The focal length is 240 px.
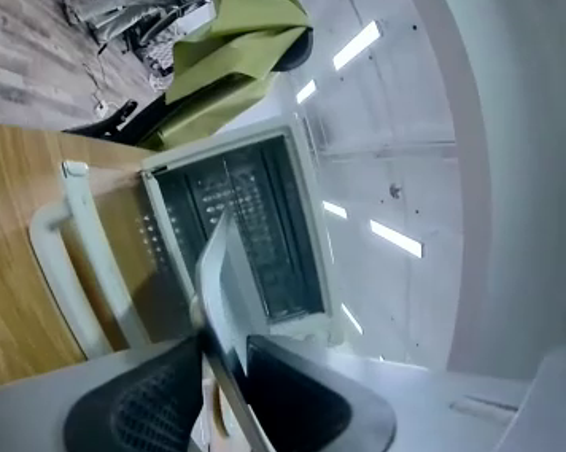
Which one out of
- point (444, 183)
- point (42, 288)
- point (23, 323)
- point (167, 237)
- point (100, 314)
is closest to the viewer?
point (23, 323)

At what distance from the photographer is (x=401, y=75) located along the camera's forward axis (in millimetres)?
2878

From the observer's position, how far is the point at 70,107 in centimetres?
116.1

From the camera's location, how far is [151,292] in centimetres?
28.5

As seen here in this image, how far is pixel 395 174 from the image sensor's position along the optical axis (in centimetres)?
381.1

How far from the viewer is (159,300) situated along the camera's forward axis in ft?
0.99

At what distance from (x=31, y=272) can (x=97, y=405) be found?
0.456ft

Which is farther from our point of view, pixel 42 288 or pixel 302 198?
pixel 302 198

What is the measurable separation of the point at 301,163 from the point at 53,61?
1999 millimetres

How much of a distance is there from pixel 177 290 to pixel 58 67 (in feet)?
6.50

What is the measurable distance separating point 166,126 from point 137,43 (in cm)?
367.2

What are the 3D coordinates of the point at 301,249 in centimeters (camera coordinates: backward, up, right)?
(-46.2, -4.4, 3.5)

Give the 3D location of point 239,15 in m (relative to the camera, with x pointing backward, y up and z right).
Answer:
(-0.381, 0.421, -0.064)

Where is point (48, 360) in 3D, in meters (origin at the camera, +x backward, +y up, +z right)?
(-0.098, -0.093, -0.149)

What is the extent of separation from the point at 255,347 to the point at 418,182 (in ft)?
12.82

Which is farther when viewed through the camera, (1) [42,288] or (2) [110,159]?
(2) [110,159]

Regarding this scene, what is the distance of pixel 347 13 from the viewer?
289.4 centimetres

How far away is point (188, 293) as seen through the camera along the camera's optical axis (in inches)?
14.52

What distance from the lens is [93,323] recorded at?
13.7cm

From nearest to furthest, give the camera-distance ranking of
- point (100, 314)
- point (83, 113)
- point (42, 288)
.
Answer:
point (42, 288)
point (100, 314)
point (83, 113)

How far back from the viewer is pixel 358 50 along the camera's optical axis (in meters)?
2.78

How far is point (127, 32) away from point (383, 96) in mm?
3822

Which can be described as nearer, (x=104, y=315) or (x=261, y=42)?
(x=104, y=315)
